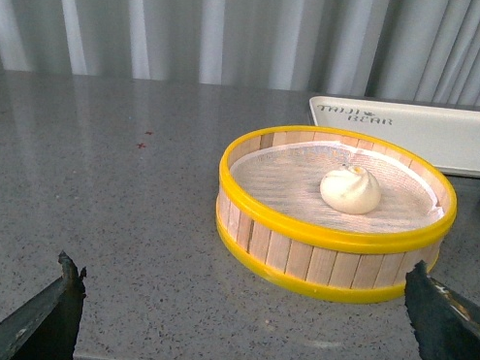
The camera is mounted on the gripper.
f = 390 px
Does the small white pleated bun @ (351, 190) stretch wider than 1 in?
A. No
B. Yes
B
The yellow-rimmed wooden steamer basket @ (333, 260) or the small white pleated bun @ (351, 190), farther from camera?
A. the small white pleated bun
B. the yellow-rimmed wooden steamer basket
A
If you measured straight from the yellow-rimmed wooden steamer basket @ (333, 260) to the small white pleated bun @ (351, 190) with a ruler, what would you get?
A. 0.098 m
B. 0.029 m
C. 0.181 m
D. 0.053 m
A
